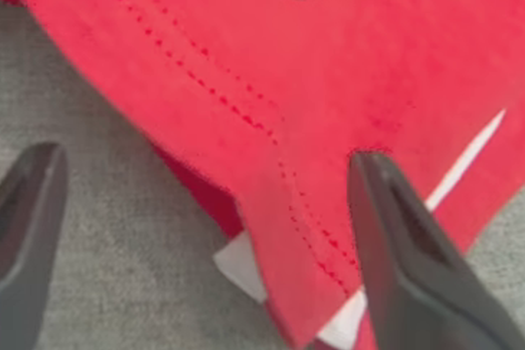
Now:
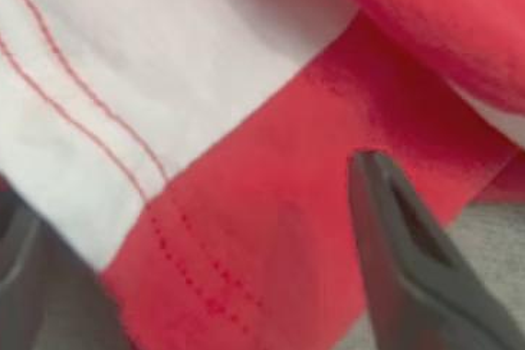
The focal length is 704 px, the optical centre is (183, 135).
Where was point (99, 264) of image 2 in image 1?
moved
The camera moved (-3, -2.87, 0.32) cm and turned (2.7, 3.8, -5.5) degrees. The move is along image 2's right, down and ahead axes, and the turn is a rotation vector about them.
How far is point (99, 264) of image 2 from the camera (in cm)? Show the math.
Match in image 1: it moved, so can't triangulate
Depth ~ 8.9 cm
